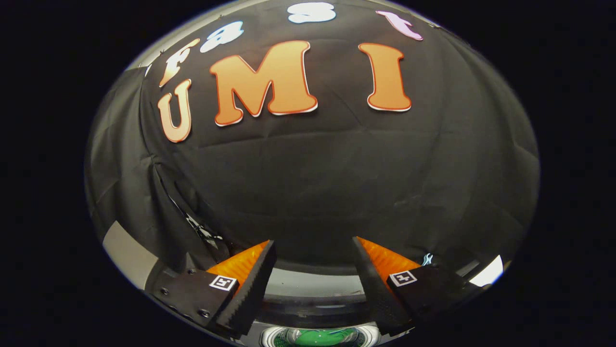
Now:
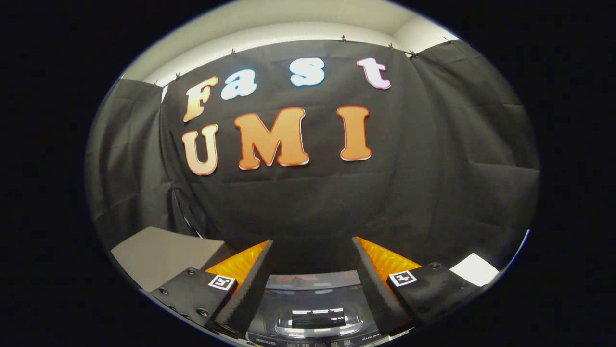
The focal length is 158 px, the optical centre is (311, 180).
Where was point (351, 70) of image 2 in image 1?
[370, 15]
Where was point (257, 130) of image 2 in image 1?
[239, 72]
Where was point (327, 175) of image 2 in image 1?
[345, 130]
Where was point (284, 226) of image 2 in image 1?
[283, 204]
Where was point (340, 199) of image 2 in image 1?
[364, 168]
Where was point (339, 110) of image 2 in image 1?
[361, 46]
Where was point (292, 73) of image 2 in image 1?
[291, 13]
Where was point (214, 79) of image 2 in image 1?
[196, 40]
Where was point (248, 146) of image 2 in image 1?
[227, 94]
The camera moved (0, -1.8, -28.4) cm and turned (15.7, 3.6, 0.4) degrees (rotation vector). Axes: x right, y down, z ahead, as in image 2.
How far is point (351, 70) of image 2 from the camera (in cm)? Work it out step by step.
Match in image 1: (370, 15)
Lens distortion: too large to triangulate
Depth ≈ 71.6 cm
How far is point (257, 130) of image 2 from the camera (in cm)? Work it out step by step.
Match in image 1: (239, 72)
Lens distortion: too large to triangulate
Depth ≈ 75.9 cm
